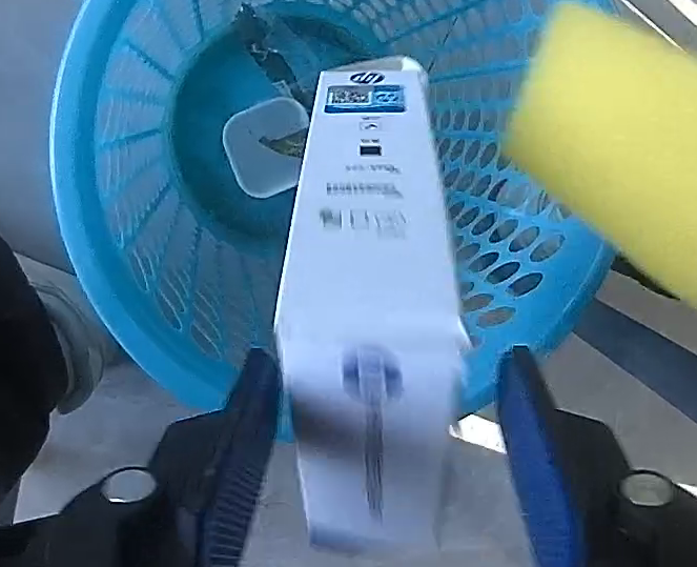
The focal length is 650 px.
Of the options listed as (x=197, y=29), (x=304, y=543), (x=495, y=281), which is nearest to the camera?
(x=495, y=281)

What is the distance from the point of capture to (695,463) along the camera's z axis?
721 millimetres

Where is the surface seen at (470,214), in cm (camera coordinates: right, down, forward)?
(7.8, -4.4, 40.8)

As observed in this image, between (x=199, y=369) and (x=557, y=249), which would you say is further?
(x=557, y=249)

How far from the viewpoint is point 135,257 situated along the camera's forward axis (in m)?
0.286

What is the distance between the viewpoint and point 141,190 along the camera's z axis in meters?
0.343

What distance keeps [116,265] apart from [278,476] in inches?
14.49

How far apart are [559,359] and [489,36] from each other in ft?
1.215

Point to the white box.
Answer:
(368,272)

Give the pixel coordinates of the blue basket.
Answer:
(124,103)

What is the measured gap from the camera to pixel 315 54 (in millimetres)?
484

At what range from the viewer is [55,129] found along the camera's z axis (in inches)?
8.87

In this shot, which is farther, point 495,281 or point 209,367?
point 495,281

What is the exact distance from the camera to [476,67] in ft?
1.264

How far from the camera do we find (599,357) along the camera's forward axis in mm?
631

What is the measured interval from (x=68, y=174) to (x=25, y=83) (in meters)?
0.270

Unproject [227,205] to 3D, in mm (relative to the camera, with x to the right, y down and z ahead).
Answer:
(-95, -60, 496)

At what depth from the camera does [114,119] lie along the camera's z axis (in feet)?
0.902

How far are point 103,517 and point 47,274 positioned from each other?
1.414 ft
